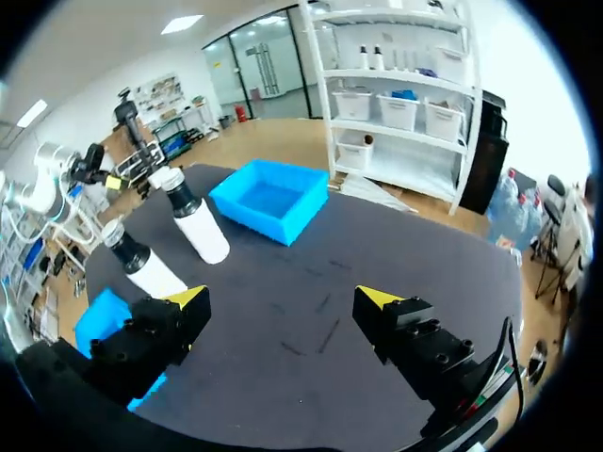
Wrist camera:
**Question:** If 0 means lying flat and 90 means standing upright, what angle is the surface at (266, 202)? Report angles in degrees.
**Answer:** 1°

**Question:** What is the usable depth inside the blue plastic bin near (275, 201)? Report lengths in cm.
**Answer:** 6.8 cm

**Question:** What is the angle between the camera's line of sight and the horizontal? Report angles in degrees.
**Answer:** 45°

